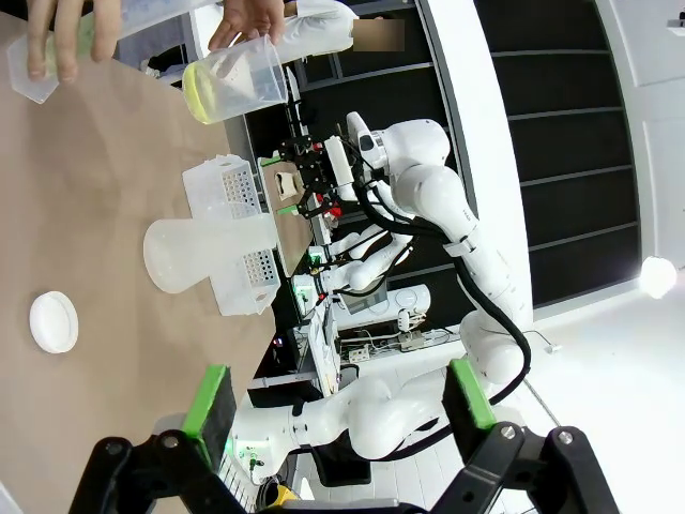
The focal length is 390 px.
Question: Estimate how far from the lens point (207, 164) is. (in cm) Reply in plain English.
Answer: The camera is separated from point (207, 164) by 61.1 centimeters.

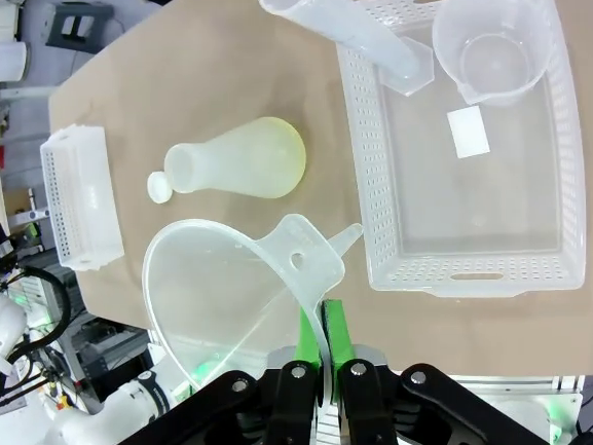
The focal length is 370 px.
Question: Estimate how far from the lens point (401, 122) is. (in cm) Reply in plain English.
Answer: The camera is separated from point (401, 122) by 39.4 centimeters.

